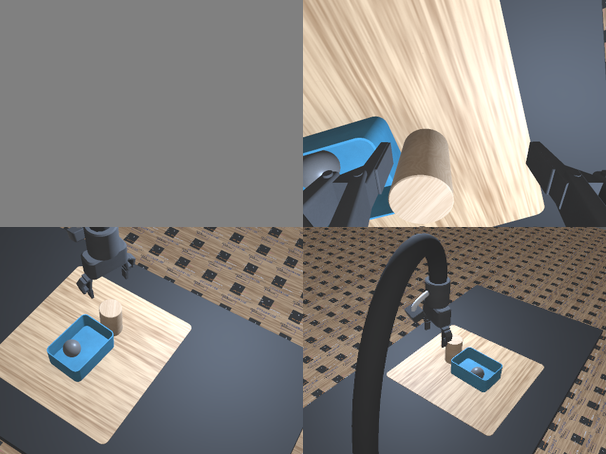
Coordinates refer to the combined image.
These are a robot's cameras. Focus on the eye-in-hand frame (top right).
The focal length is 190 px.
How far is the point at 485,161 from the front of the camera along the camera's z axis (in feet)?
0.81

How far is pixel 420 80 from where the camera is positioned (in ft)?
0.66

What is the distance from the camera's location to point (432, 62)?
196 millimetres

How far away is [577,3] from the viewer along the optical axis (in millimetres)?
191

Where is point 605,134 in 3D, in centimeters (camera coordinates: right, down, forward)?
(18.3, 2.7, 24.9)

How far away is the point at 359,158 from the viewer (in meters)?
0.23

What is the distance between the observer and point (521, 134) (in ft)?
0.78

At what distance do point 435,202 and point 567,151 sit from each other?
0.19 m

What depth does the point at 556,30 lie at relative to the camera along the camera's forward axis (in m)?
0.20

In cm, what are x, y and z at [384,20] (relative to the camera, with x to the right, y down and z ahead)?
(-6.5, -8.5, 17.8)

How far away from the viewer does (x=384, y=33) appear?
18.2 centimetres

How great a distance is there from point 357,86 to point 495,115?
15.3cm

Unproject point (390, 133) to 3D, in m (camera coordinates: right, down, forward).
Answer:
(-0.074, 0.023, 0.215)

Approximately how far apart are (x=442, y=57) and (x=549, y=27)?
105mm

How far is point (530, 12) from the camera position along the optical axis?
19.0 centimetres
